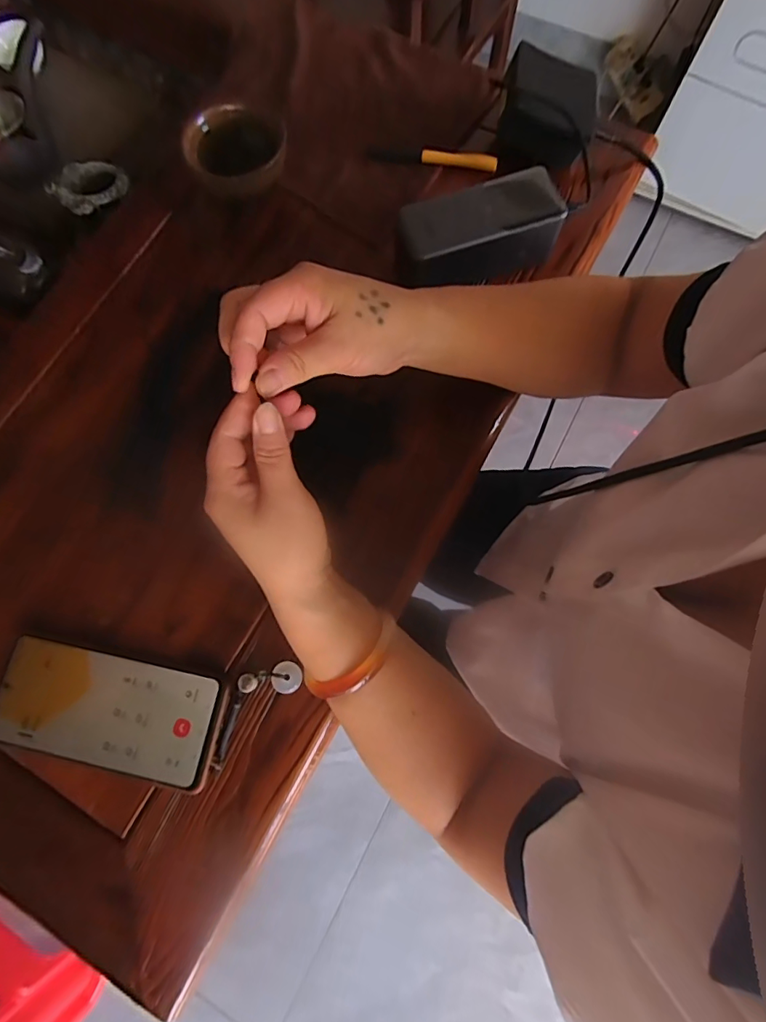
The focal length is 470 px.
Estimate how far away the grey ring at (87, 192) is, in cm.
47.5
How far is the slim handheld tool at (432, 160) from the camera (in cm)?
44.1
